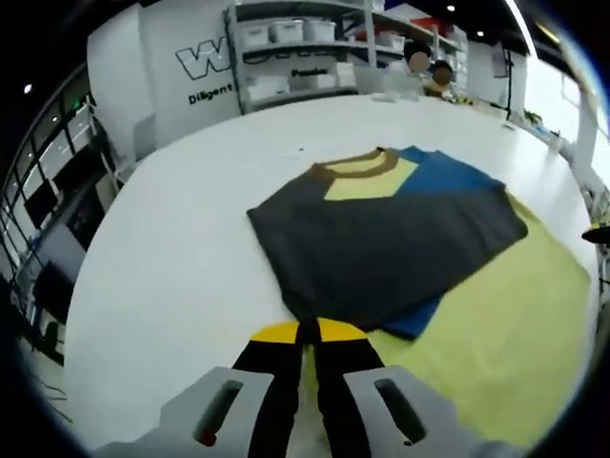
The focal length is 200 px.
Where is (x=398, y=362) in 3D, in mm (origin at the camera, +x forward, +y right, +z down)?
(95, 54, 81)

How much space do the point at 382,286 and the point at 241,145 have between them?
41.6 centimetres

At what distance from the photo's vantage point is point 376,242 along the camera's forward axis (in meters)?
0.151

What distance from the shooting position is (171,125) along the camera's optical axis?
1.699 meters

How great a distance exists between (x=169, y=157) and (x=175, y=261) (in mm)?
492

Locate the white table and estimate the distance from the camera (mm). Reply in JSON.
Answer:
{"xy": [172, 248], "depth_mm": 194}

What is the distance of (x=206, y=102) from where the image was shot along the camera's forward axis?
1.779 m

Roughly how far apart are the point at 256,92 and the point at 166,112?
3.711 ft

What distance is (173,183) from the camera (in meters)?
0.327

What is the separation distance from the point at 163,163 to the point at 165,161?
1.6 cm

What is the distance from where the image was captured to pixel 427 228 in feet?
0.507

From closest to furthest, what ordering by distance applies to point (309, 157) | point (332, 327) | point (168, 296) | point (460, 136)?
point (332, 327), point (168, 296), point (309, 157), point (460, 136)

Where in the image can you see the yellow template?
(505, 325)

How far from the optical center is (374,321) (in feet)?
0.364

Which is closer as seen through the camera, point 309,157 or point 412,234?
point 412,234

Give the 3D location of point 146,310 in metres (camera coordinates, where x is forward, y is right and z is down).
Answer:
(0.135, -0.157, 0.079)

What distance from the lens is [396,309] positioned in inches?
4.47

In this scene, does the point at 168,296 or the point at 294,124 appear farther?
the point at 294,124

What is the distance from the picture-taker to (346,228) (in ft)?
0.546

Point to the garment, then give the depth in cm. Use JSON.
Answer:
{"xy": [381, 239], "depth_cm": 15.3}
